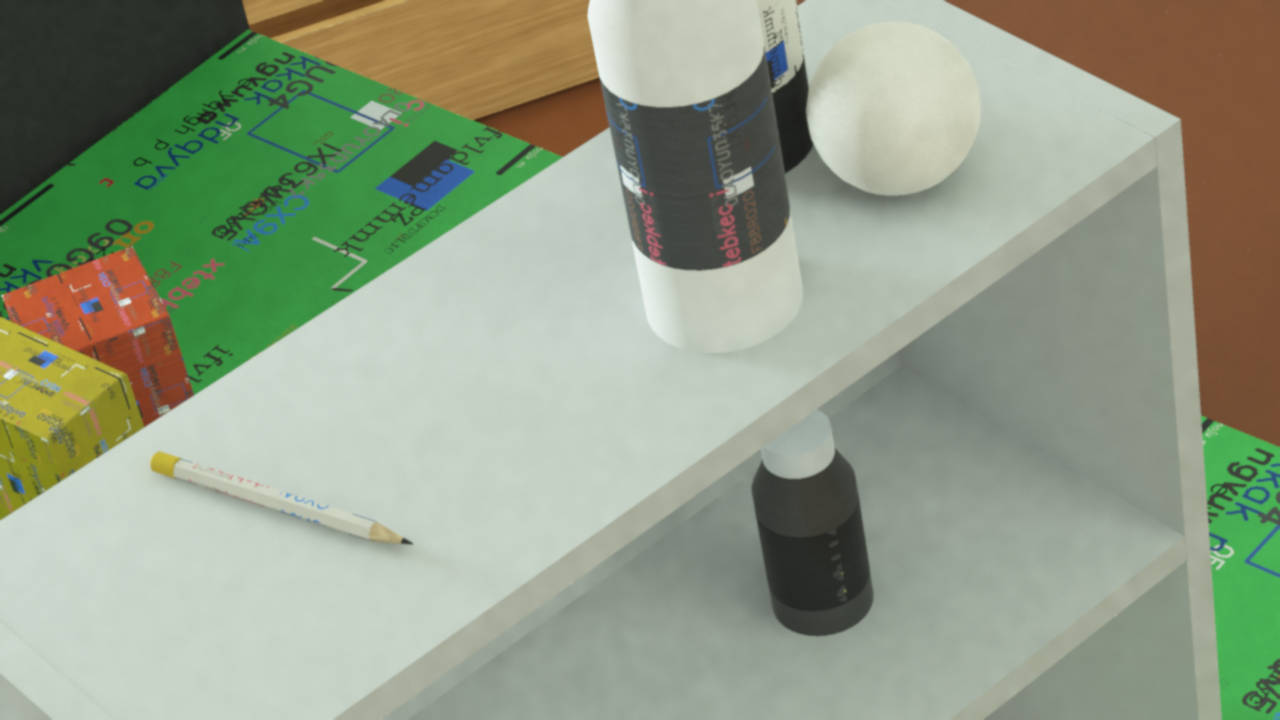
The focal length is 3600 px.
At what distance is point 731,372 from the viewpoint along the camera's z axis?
4.366ft

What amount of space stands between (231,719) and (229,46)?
3.808ft

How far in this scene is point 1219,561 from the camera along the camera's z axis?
1.846m

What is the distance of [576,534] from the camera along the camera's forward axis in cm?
127.7

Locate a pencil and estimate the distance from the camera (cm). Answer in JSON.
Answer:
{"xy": [273, 499], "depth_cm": 130.5}

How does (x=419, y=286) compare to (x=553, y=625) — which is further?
(x=553, y=625)

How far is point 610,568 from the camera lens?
1571mm

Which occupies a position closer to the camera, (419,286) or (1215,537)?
(419,286)

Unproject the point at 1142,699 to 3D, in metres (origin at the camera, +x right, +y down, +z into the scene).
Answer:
(0.229, 0.155, 1.638)

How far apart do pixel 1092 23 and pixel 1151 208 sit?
195.7 cm

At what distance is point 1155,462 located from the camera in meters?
1.523

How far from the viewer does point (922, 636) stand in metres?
1.515

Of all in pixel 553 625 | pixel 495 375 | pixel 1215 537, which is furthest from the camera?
pixel 1215 537

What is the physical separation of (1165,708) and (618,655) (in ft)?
0.870

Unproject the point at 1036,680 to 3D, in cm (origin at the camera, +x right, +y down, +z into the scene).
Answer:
(18.8, 15.2, 170.7)

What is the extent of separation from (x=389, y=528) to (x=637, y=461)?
0.093 m

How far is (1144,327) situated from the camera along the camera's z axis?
1.475m

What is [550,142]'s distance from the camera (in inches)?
131.55
